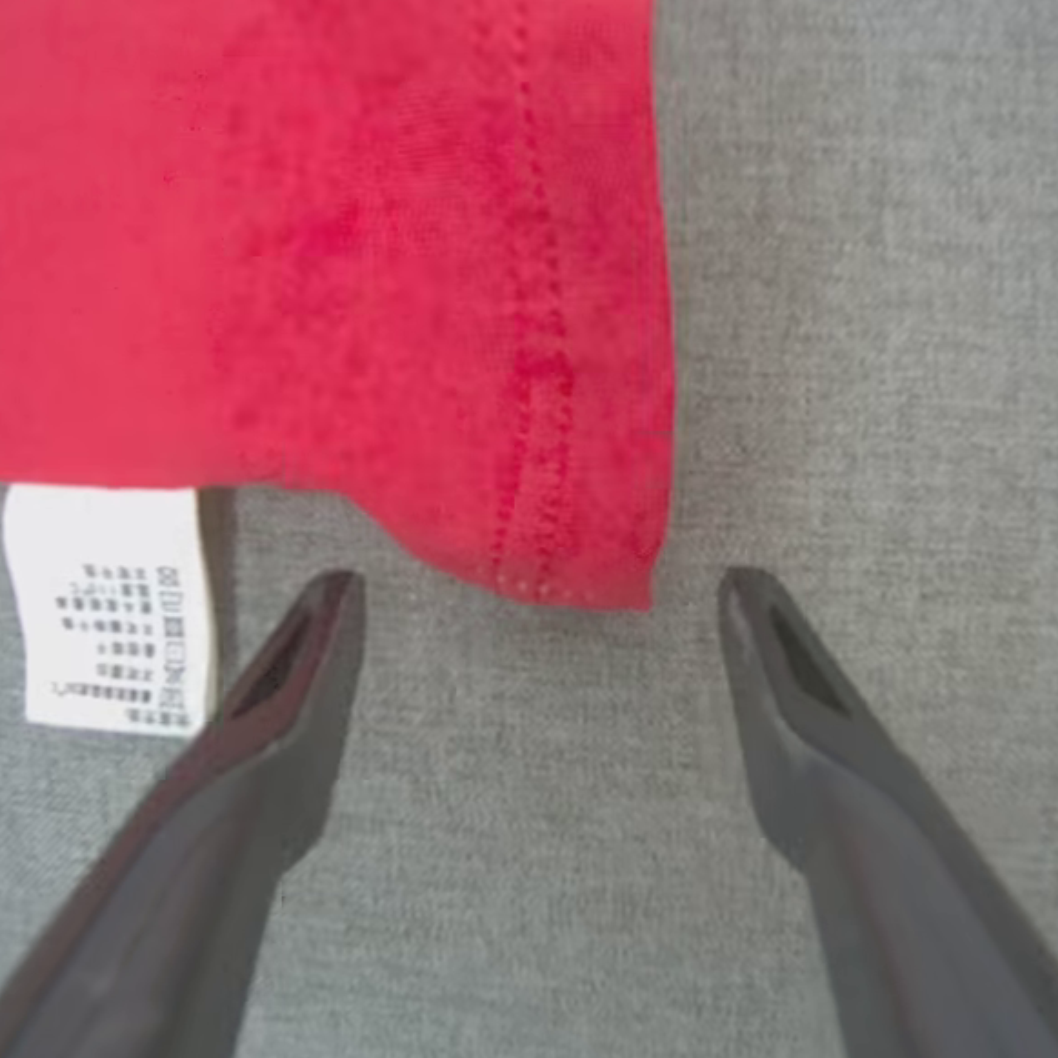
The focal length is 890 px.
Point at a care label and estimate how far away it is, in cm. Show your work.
Pixel: (109, 604)
Opposite edges: (110, 732), (115, 492)
Size in pixels = √((115 - 110)² + (732 - 492)²) = 240 px
Physical size ≈ 3.1 cm
Distance = focal length × physical size / size in pixels = 890 × 3.1 / 240 = 11.5 cm
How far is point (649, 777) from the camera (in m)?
0.111
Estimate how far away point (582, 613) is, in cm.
10.9
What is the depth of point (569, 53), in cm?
8.6
